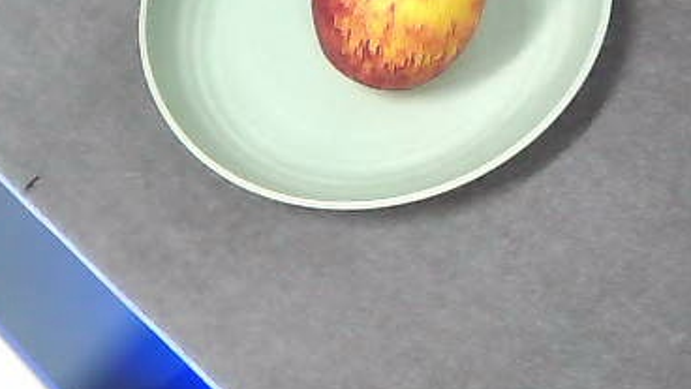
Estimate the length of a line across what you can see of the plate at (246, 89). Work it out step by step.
Real span ≈ 19.7 cm
Edge pixels: (139, 33), (603, 33)
Apparent span = 603 - 139 = 464 px
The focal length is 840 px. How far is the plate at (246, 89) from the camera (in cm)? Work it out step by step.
Distance from the camera = focal length · real span / apparent span = 840 · 19.7 / 464 = 35.7 cm
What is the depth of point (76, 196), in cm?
39.5
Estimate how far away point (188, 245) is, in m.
0.376
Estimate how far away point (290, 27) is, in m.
0.395
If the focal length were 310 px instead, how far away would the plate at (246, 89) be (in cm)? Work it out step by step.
Distance from the camera = focal length · real span / apparent span = 310 · 19.7 / 464 = 13.2 cm
